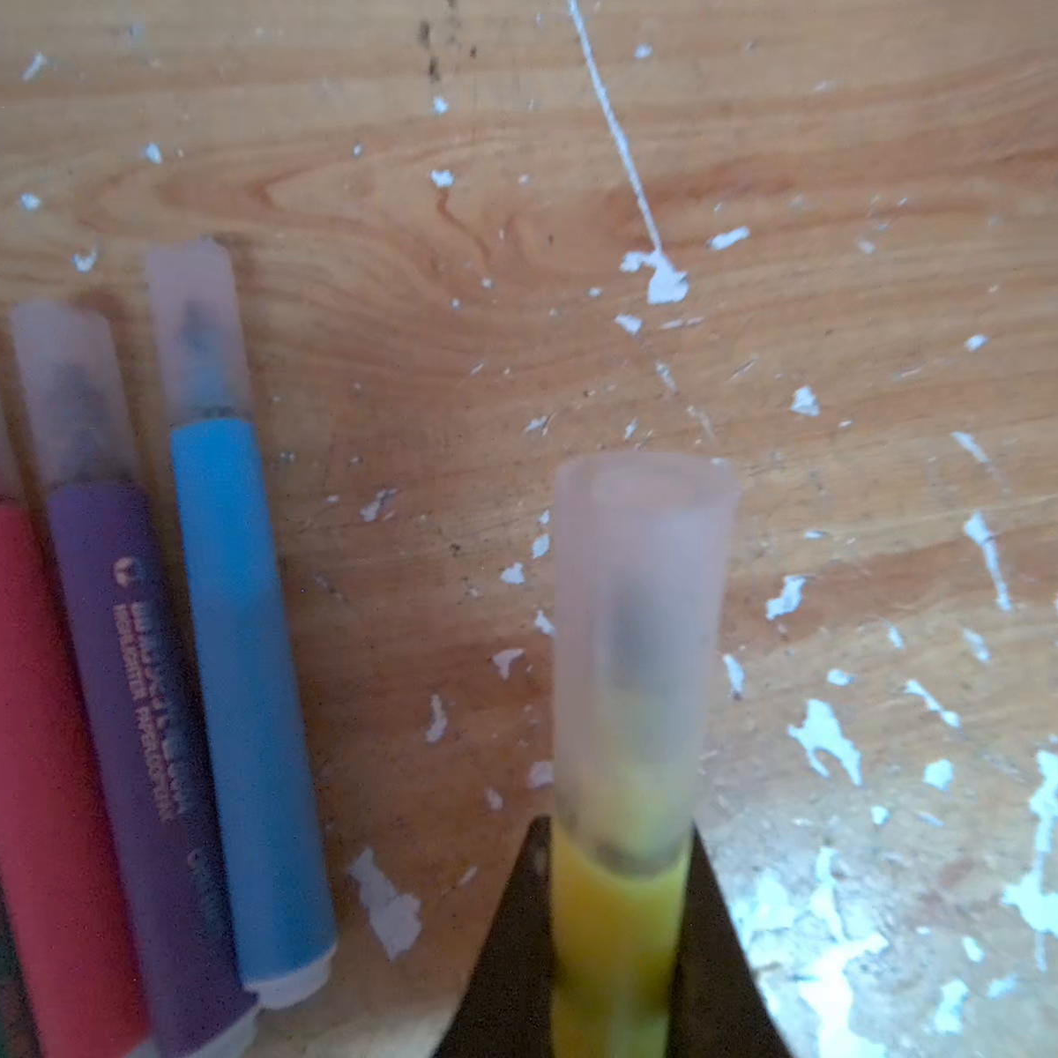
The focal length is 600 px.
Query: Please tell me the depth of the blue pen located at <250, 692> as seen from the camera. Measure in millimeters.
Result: 109 mm
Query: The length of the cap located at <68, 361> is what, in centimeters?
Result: 3.6 cm
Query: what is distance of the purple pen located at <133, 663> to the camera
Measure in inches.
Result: 4.2 in
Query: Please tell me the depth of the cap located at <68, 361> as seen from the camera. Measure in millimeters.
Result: 115 mm
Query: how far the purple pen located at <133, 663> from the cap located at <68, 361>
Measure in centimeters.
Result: 5.7 cm
